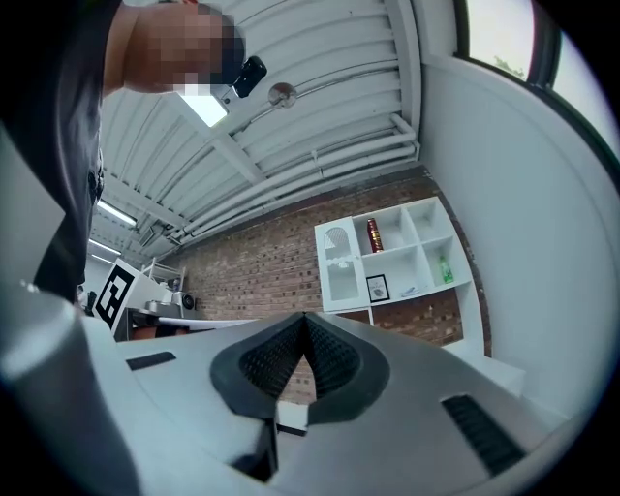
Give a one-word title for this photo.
Workshop
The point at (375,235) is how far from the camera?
Approximately 0.99 meters.
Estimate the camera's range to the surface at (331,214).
It's roughly 1.54 meters from the lens.
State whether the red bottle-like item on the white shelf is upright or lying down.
upright
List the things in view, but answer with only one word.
Shelf
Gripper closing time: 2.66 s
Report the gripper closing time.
The gripper closing time is 2.66 s.
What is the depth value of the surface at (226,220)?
Somewhere near 1.94 meters.
